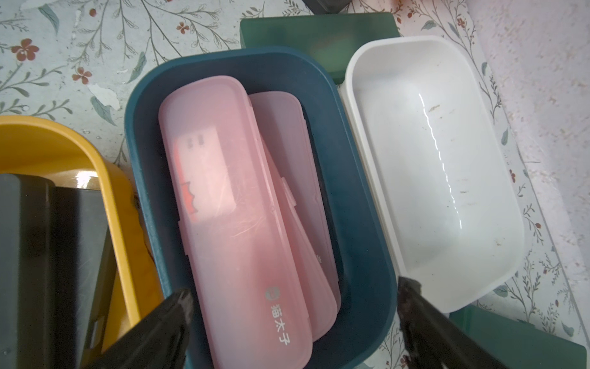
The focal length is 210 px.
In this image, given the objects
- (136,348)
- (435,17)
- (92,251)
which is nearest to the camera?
(136,348)

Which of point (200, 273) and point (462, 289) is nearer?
point (200, 273)

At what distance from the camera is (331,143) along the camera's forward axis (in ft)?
0.688

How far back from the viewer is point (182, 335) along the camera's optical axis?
0.297ft

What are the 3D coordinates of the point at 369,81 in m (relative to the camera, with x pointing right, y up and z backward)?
(0.094, 0.121, -0.268)

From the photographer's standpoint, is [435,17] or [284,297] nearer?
[284,297]

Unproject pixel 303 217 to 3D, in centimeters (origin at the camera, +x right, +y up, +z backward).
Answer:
(0.8, -3.0, -20.9)

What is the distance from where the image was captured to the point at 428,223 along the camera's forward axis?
0.274 m

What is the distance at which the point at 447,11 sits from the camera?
336 mm

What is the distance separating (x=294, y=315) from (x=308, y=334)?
1.6 cm

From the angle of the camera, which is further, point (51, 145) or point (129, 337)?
point (51, 145)

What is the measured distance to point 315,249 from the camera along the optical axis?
208 millimetres

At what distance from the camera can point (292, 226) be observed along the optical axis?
0.183 meters

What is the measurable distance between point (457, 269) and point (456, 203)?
8.3cm

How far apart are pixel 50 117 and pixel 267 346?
0.257 metres

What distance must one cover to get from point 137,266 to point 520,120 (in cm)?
55.4

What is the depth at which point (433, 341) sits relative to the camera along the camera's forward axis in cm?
7.4

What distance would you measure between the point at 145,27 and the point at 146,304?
244mm

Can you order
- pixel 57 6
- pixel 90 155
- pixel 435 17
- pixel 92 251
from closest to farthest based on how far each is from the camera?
pixel 90 155 → pixel 92 251 → pixel 57 6 → pixel 435 17

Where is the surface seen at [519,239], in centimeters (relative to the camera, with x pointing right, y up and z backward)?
(23.7, -5.4, -22.6)

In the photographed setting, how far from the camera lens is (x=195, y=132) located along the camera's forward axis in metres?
0.167

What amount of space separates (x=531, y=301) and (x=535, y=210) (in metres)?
0.125

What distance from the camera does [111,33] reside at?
8.20 inches
